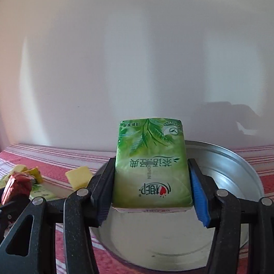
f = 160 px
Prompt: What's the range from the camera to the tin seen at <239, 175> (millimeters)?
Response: 218 millimeters

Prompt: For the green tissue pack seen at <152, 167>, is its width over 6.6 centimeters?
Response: No

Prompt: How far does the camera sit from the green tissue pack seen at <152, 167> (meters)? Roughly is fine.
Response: 0.10 meters

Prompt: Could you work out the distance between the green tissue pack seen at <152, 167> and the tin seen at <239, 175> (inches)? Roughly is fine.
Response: 8 inches

